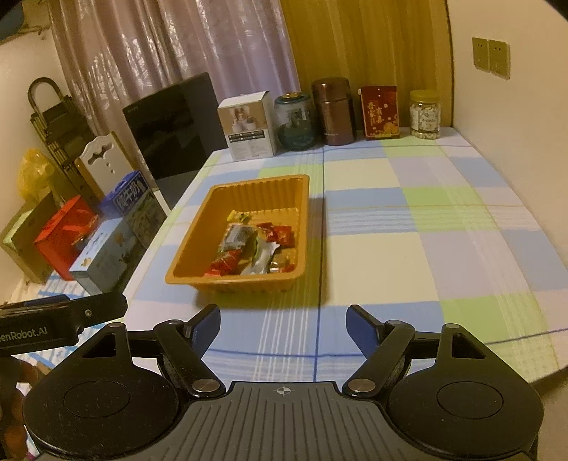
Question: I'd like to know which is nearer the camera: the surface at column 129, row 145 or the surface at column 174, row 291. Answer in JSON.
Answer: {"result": "surface at column 174, row 291"}

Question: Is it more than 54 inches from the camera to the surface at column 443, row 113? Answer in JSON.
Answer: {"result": false}

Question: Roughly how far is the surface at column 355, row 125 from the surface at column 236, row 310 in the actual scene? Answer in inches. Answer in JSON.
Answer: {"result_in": 25}

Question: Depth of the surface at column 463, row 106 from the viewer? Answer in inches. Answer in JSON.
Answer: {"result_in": 23}

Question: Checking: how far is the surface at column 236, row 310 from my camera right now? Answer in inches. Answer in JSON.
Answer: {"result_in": 15}

